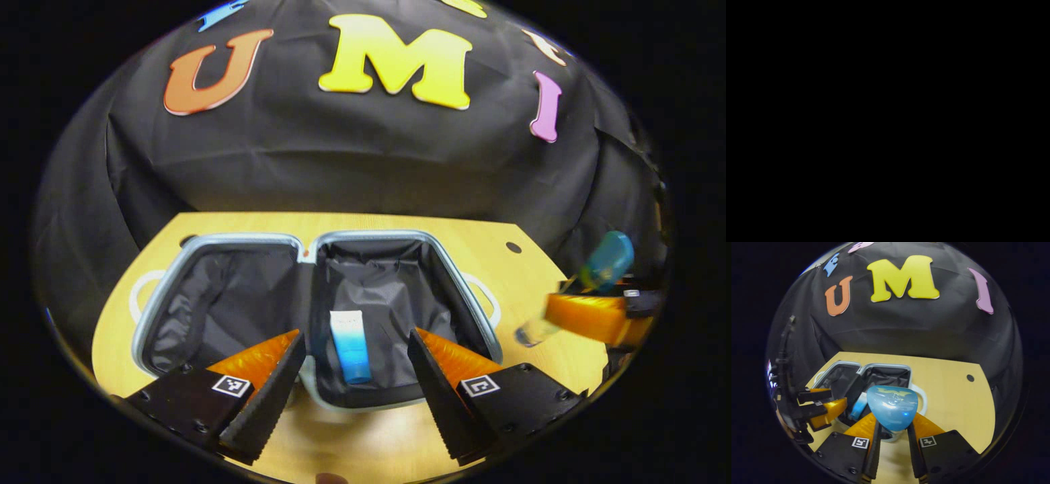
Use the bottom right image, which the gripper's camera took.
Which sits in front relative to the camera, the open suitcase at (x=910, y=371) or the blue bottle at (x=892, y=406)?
blue bottle
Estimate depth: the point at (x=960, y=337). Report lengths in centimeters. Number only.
52.0
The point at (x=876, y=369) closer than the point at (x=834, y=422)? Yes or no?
no
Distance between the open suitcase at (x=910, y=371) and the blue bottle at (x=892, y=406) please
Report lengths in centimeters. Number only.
37.7
